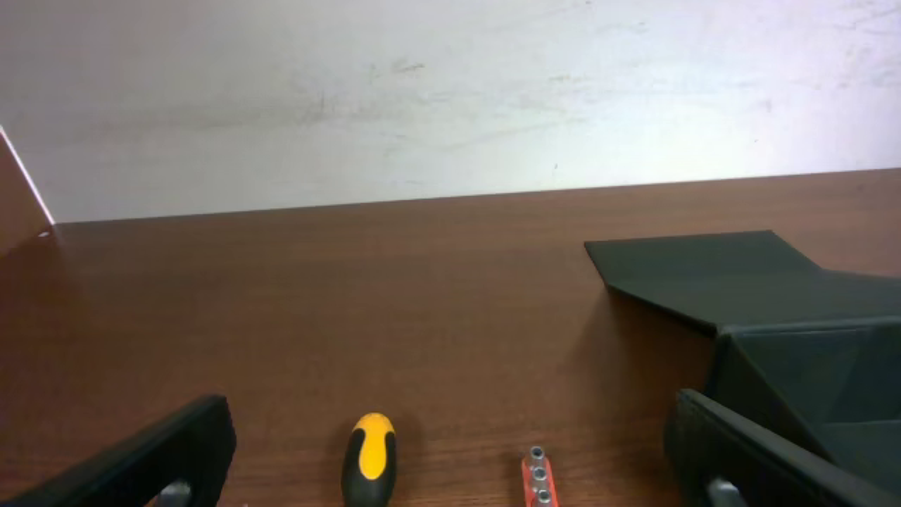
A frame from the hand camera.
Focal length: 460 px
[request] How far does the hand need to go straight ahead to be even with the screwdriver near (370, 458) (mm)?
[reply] 102 millimeters
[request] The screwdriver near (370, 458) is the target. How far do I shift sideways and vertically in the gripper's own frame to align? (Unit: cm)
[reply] left 4.3 centimeters and down 13.5 centimeters
